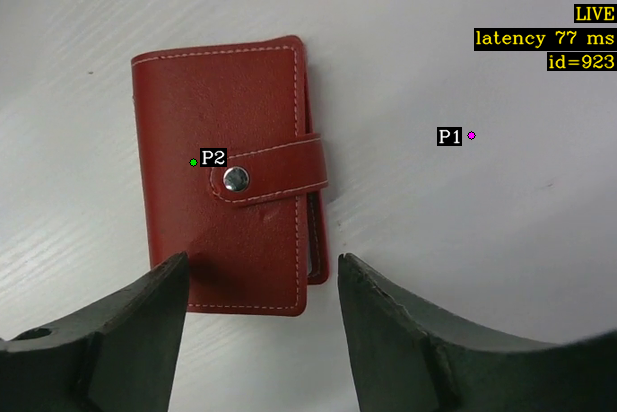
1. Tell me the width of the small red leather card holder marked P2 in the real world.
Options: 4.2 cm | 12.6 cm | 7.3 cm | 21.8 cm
7.3 cm
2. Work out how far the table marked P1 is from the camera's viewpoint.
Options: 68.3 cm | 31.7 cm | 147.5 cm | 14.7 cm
14.7 cm
